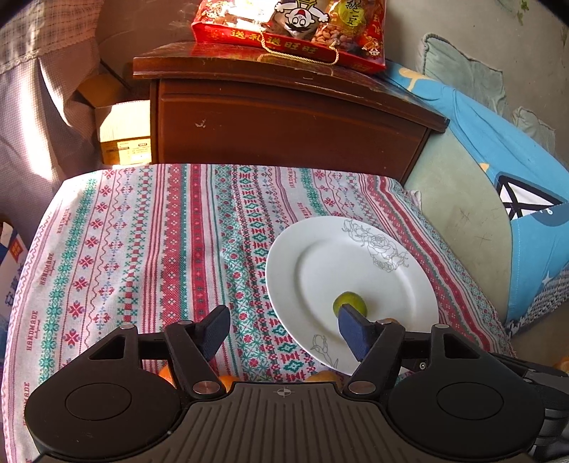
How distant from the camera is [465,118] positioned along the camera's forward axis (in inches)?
12.93

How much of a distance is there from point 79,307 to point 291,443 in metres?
0.24

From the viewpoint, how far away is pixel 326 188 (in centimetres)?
40.2

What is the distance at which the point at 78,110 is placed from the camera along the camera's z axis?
0.32 metres

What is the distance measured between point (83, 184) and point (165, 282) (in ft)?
0.68

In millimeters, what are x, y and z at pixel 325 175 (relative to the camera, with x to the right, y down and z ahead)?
(64, -112, 411)

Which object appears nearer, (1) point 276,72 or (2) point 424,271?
(1) point 276,72

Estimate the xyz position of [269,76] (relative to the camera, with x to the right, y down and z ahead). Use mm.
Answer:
(-21, -209, 281)

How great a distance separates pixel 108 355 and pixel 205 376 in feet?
0.13

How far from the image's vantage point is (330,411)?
52 mm

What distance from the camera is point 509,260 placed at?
0.901 feet

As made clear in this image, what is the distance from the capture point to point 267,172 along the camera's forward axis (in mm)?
375

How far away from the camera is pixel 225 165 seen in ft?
1.15

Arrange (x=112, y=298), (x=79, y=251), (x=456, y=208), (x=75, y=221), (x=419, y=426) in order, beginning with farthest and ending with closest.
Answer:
1. (x=456, y=208)
2. (x=75, y=221)
3. (x=79, y=251)
4. (x=112, y=298)
5. (x=419, y=426)

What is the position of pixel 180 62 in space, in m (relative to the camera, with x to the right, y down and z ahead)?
(-0.125, -0.218, 0.242)

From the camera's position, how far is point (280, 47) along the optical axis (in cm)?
43.0

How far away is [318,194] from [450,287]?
0.763ft

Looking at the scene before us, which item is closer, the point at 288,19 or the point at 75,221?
the point at 75,221

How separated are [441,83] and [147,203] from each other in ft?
1.83

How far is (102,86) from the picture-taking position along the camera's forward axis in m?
0.41

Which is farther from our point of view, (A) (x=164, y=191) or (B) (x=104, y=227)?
(A) (x=164, y=191)

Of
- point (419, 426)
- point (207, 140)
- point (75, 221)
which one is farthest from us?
point (207, 140)

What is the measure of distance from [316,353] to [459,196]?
1.153 feet
